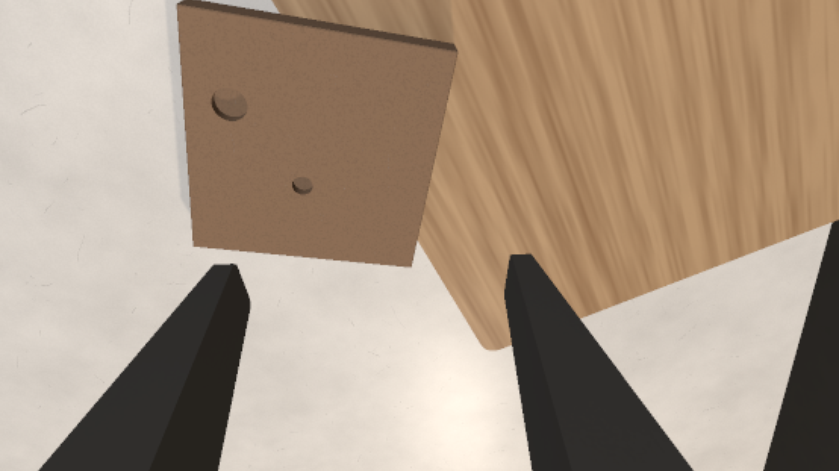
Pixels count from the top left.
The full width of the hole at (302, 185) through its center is 0.9 cm.
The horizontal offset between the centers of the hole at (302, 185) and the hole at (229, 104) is 4.4 cm.
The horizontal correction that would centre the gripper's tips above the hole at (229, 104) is 5.8 cm.
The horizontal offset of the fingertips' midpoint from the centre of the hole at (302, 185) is 4.0 cm.
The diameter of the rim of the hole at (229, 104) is 1.4 cm.
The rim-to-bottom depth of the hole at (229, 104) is 0.5 cm.
